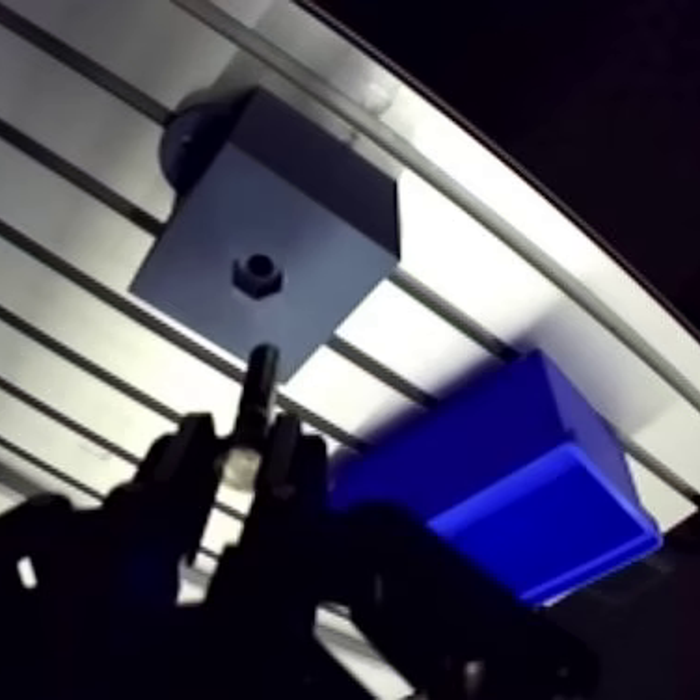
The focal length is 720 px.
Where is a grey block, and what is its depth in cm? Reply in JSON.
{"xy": [282, 194], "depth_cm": 23.5}
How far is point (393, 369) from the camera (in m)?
0.379
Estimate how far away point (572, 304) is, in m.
0.343
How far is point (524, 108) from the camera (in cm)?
116.6
